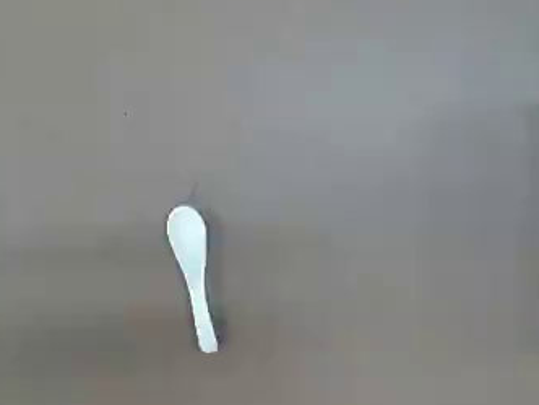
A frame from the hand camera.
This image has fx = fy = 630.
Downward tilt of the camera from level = 86 deg
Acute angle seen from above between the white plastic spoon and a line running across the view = 86 deg
